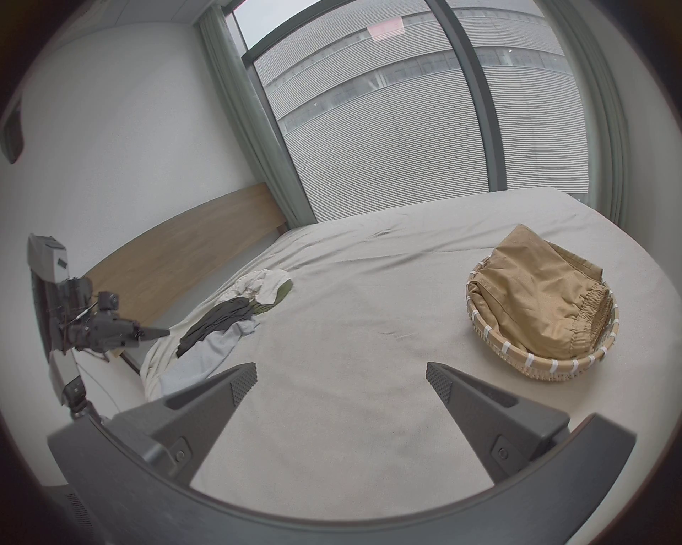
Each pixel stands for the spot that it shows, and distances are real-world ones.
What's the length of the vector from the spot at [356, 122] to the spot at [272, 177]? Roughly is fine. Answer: roughly 29 inches
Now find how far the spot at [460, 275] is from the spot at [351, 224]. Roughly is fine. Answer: roughly 31 inches
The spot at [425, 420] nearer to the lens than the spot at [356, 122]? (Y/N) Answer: Y
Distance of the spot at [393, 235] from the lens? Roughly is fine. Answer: roughly 29 inches
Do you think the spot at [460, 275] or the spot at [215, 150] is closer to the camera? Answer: the spot at [460, 275]
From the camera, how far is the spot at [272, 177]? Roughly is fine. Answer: roughly 51 inches
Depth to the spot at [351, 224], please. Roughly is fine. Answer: roughly 43 inches
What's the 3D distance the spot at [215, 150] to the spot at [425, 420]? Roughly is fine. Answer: roughly 69 inches
